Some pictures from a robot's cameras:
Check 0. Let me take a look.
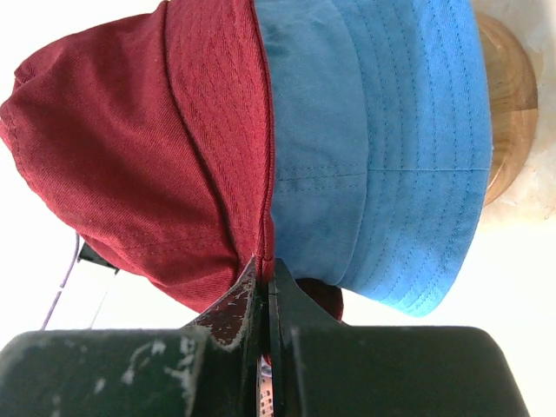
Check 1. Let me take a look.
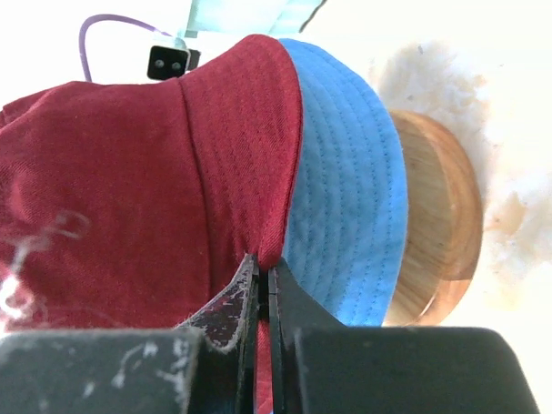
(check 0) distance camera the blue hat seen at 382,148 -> roughly 155 mm
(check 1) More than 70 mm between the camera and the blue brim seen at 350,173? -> yes
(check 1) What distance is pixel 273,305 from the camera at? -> roughly 94 mm
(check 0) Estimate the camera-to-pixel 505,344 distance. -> roughly 256 mm
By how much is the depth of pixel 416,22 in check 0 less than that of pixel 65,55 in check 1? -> 562 mm
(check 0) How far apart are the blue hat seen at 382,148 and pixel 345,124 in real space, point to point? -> roughly 21 mm
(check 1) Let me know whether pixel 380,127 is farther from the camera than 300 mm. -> no
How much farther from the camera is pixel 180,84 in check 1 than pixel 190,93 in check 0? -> 26 mm
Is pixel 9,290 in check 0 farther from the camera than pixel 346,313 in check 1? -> yes
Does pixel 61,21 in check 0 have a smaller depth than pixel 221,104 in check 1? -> no
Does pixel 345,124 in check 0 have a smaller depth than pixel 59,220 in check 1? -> no
